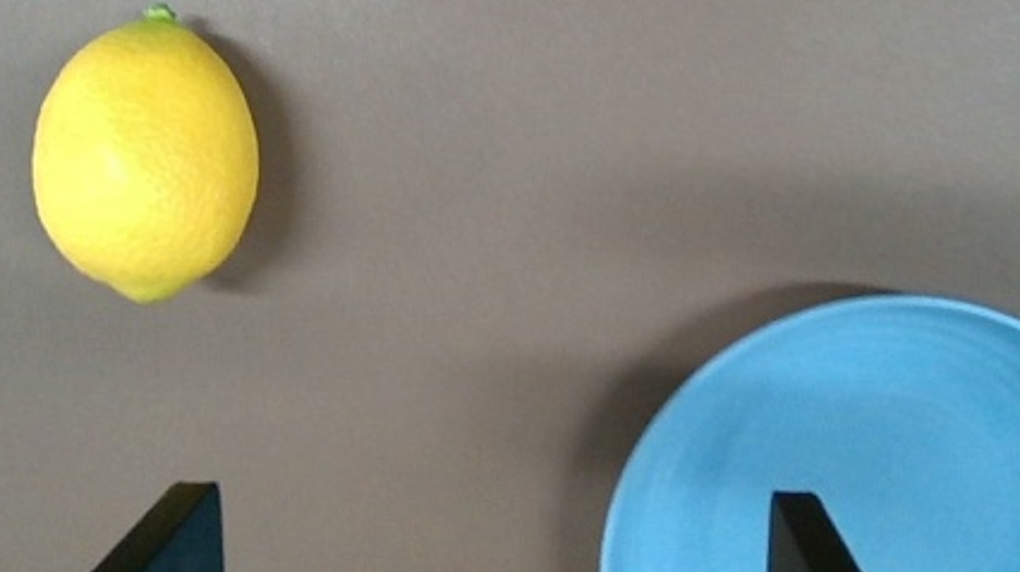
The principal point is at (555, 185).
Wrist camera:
Q1. Write the position of the lemon relative to the camera as x, y, z, in centimeters, using the axes x right, y down, z forward.
A1. [-10.9, -0.8, 24.7]

